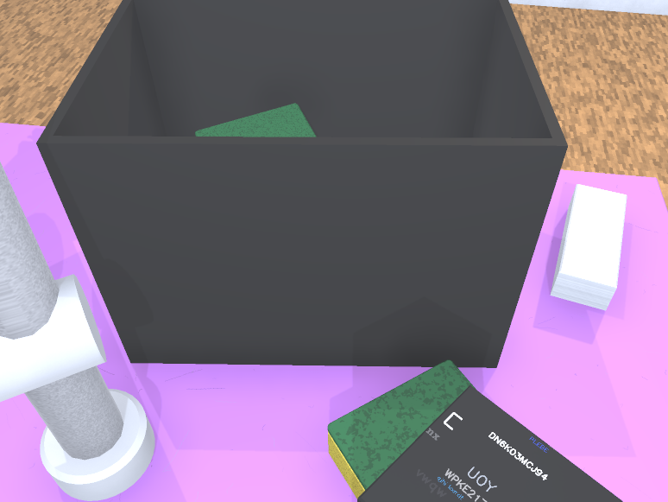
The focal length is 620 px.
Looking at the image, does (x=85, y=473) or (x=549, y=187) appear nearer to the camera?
(x=549, y=187)

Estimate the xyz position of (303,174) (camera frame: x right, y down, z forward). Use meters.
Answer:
(-0.018, -0.045, 0.361)

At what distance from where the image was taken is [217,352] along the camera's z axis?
0.49 metres

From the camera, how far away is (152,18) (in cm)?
49.6

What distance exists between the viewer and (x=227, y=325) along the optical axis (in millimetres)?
468

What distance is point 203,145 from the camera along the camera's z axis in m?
0.35

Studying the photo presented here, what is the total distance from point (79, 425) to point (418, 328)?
242mm

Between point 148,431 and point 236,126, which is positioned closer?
point 148,431

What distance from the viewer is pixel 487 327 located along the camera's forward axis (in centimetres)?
46.3

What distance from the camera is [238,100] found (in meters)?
0.55

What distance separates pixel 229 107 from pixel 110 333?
22.4 centimetres

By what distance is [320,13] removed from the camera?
0.49 m

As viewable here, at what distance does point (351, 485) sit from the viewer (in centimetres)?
42.4

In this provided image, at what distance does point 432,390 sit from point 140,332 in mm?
227

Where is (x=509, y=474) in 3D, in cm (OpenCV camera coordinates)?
(6.3, 8.0, 22.1)

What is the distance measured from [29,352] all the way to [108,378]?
0.18 meters

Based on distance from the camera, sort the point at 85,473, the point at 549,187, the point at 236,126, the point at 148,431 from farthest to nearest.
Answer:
the point at 236,126 → the point at 148,431 → the point at 85,473 → the point at 549,187

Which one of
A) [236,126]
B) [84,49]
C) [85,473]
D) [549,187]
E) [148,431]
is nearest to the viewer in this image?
[549,187]

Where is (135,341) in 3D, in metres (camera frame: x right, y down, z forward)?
(-0.157, 0.071, 0.485)

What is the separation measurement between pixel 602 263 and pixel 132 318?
394 millimetres

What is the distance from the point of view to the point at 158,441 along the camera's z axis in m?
0.46

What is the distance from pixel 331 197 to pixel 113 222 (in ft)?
0.46
